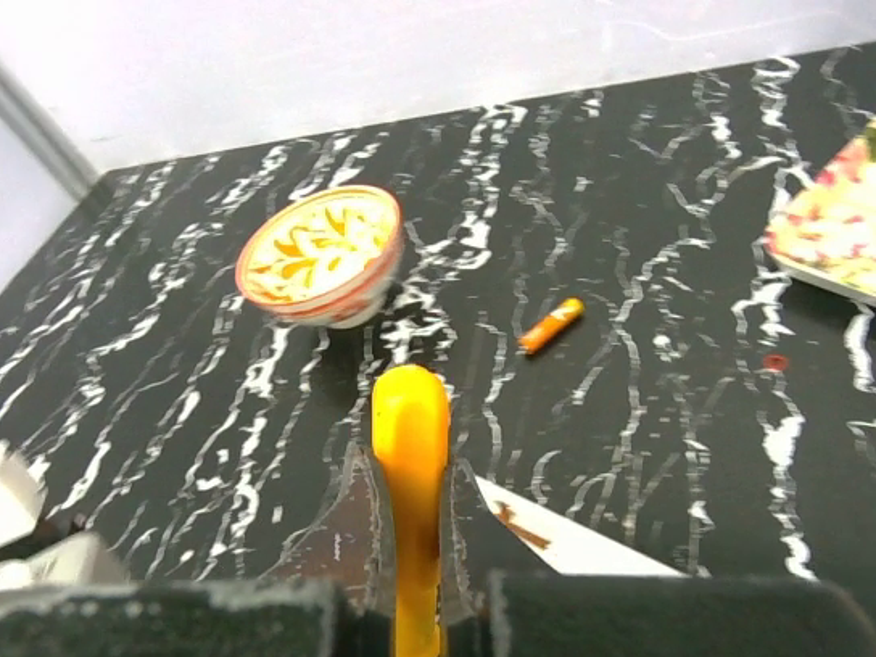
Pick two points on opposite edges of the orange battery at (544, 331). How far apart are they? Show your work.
Physical span ≈ 4.5 cm
Endpoints: (523, 349), (580, 302)
Apparent span = √((580 − 523)² + (349 − 302)²) = 74 px
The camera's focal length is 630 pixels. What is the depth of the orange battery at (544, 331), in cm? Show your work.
Depth = focal length × physical span ÷ apparent span = 630 × 4.5 ÷ 74 = 38.3 cm
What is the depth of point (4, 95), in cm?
67.6
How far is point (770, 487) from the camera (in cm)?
28.1
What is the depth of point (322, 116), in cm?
63.1
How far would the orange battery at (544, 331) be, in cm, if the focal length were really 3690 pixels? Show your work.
Depth = focal length × physical span ÷ apparent span = 3690 × 4.5 ÷ 74 = 224.4 cm
